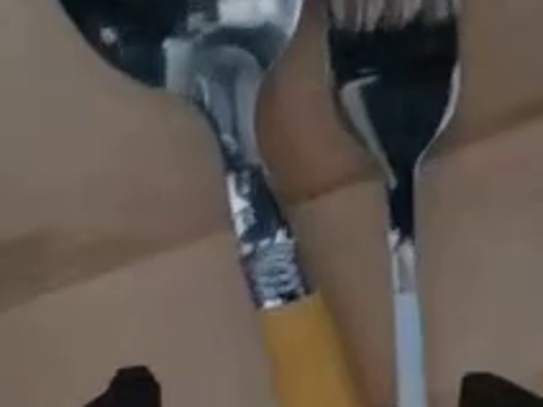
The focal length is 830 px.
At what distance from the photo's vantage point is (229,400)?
0.175 m

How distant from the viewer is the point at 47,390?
0.595 ft

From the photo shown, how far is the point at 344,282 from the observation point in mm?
160

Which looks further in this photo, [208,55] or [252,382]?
[252,382]

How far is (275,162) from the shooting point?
6.04 inches

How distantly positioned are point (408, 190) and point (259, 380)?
5.4 cm

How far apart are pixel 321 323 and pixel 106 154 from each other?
52 millimetres

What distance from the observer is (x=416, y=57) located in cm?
13.9

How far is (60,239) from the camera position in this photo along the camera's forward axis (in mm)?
167

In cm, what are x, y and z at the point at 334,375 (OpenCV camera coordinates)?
(1.2, 3.3, 15.7)

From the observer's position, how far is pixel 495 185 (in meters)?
0.149

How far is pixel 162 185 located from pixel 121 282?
0.024 meters

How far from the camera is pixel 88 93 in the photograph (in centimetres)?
15.5

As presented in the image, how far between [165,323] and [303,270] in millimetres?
34

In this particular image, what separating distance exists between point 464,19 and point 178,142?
0.180ft

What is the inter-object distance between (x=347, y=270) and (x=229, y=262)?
2.3 cm

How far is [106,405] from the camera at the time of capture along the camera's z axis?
0.089 m

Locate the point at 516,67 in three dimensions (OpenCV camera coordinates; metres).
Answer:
(0.041, -0.022, 0.141)

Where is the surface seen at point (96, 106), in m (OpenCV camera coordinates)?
(-0.033, -0.018, 0.156)

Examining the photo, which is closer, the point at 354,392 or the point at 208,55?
the point at 208,55

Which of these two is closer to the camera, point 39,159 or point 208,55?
point 208,55
